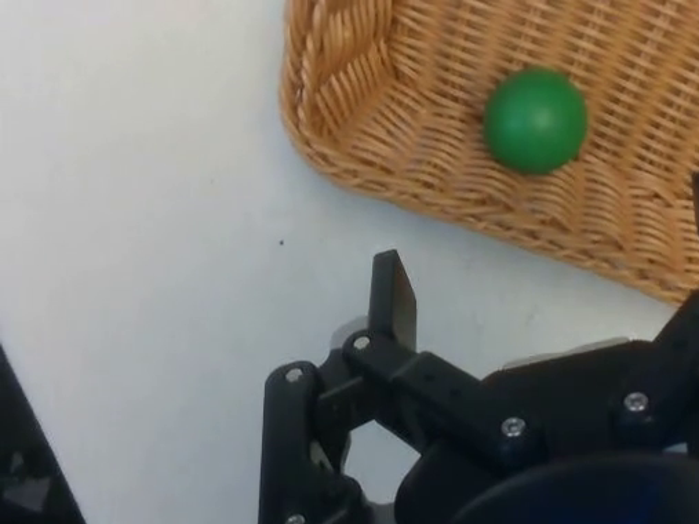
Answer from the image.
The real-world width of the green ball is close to 4 centimetres.
